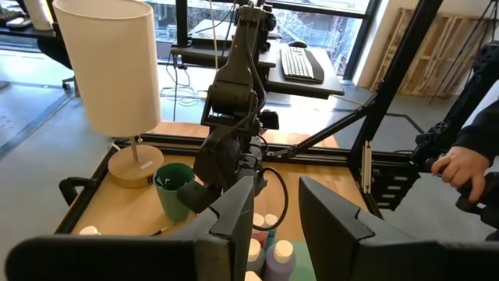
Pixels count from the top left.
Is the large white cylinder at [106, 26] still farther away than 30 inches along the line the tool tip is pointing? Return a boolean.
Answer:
False
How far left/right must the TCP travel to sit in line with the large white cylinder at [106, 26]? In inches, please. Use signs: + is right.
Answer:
-9.7
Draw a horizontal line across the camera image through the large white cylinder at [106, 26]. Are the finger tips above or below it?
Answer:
Below
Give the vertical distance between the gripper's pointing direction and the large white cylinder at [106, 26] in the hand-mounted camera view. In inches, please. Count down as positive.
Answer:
-3.7
